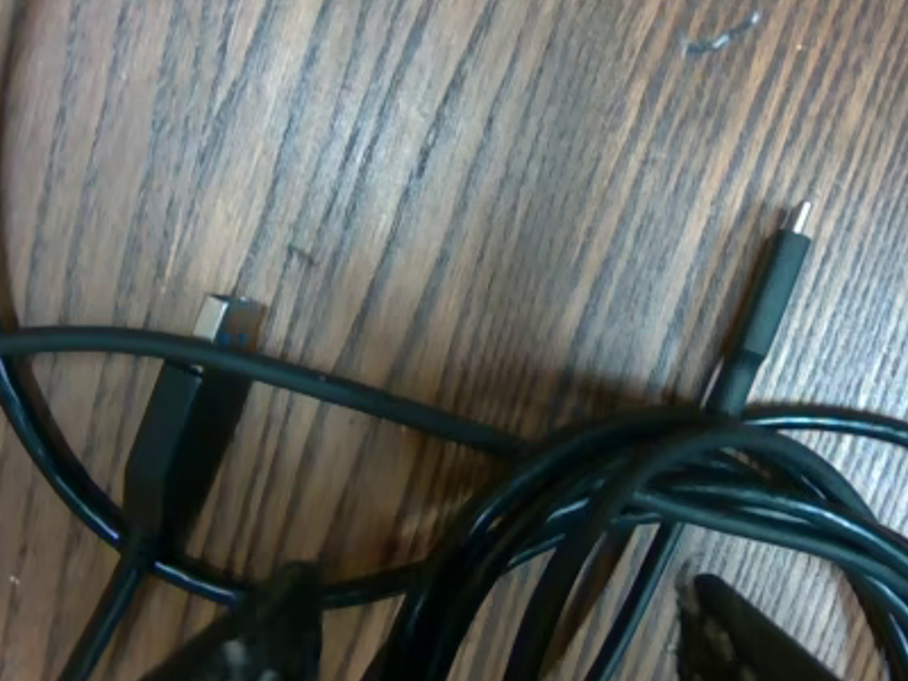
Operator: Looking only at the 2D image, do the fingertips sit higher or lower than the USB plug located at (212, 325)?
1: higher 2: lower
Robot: 2: lower
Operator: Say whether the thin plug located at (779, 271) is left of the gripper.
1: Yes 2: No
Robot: 2: No
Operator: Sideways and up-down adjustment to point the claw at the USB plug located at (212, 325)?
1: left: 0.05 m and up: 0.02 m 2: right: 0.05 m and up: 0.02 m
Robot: 1: left: 0.05 m and up: 0.02 m
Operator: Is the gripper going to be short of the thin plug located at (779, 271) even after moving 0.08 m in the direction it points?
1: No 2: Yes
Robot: 1: No
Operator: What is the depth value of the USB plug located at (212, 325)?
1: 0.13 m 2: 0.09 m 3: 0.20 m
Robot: 1: 0.13 m
